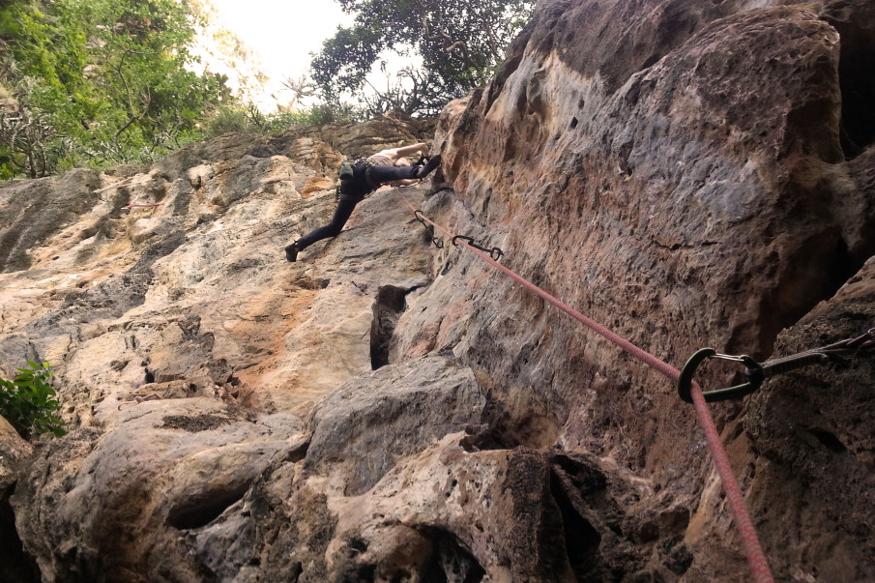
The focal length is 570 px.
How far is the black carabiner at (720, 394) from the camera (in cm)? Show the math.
Edges: (677, 380), (765, 376)
Actual size: about 25.1 cm
Size in pixels = sqrt((765 - 677)^2 + (380 - 376)^2) = 88 px
Distance = focal length * actual size / size in pixels = 570 * 25.1 / 88 = 162.6 cm
